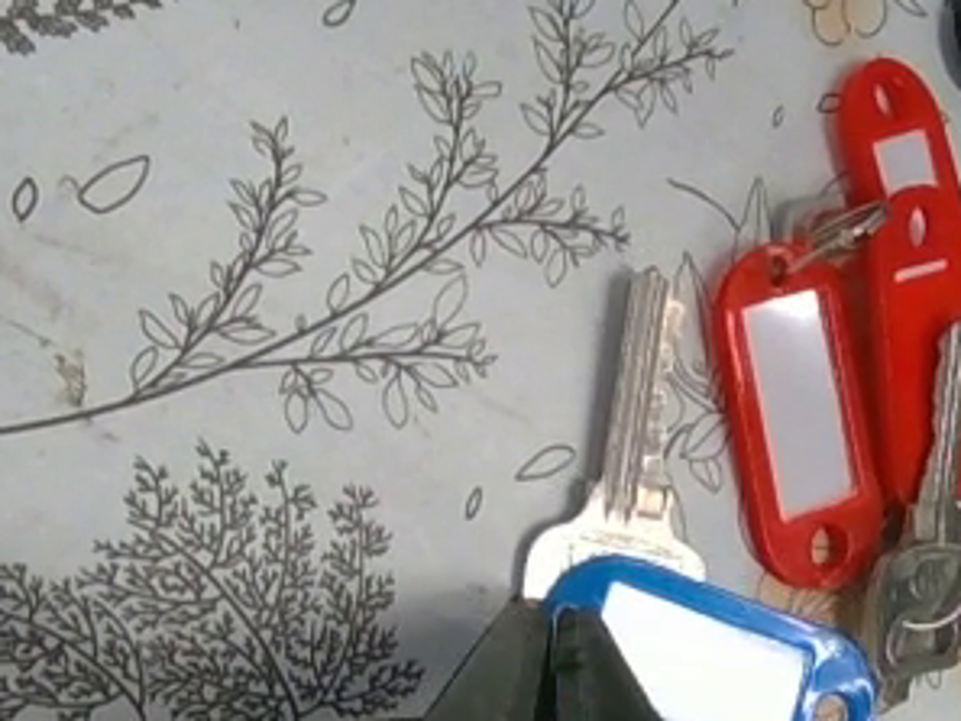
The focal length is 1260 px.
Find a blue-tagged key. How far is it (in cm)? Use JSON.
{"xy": [768, 693], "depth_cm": 16.3}
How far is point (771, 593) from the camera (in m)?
0.17
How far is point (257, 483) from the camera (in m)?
0.14
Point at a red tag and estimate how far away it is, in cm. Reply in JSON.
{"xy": [784, 331], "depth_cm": 17.2}
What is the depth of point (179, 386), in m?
0.13
